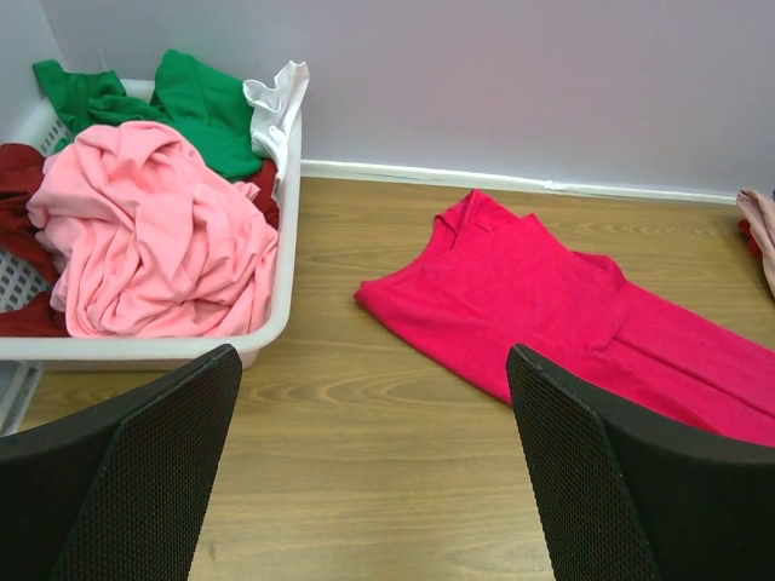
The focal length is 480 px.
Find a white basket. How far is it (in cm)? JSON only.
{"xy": [68, 354], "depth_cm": 32.8}
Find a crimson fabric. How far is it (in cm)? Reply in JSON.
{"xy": [493, 283], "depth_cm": 54.3}
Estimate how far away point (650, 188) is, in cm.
70.7
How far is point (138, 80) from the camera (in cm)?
53.5
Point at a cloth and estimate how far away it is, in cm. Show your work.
Pixel: (167, 247)
Opposite edges: (41, 228), (270, 228)
Apparent size = 270 - 41 = 229 px
Physical size: about 18.9 cm
Depth = focal length * physical size / apparent size = 480 * 18.9 / 229 = 39.6 cm
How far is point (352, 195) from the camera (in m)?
0.619
